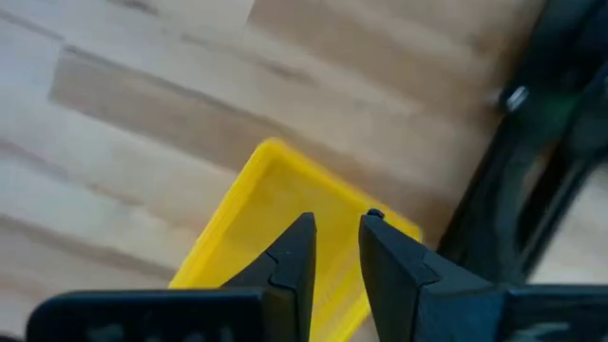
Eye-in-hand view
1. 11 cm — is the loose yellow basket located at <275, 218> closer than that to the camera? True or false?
False.
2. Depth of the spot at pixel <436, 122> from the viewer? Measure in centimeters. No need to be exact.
25 cm.
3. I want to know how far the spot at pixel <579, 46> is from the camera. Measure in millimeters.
191 mm.
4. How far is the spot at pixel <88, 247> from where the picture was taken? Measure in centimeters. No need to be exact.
23 cm.
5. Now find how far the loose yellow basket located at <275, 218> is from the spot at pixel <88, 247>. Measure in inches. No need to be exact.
6 in.
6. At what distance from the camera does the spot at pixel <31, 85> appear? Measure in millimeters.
201 mm.
